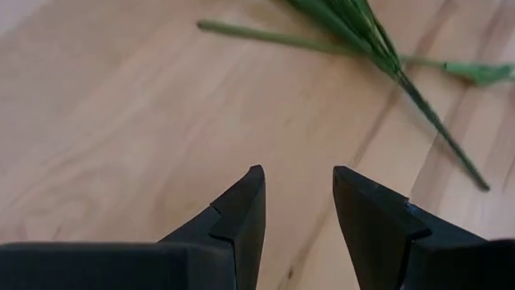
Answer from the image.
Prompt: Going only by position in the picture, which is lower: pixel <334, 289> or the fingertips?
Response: pixel <334, 289>

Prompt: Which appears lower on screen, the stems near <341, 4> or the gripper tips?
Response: the gripper tips

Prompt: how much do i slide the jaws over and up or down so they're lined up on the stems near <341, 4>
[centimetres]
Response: 3.5 centimetres right and 6.9 centimetres up

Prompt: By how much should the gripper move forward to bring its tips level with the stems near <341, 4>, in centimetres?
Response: around 10.9 centimetres

